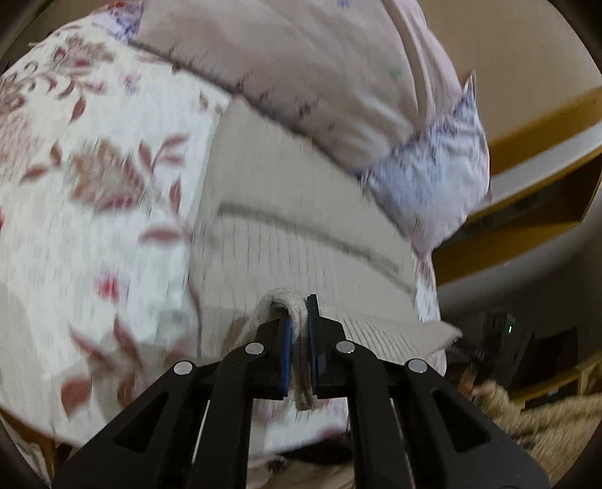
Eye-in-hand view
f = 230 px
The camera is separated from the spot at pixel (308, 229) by 27 centimetres.
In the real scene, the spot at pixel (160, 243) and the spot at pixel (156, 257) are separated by 1 centimetre, point to point.
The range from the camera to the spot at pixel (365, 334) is 14 centimetres.
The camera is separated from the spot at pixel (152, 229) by 15 centimetres.
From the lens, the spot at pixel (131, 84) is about 15 centimetres away.
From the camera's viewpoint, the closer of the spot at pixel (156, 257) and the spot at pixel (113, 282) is the spot at pixel (113, 282).
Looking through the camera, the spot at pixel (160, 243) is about 15 centimetres away.
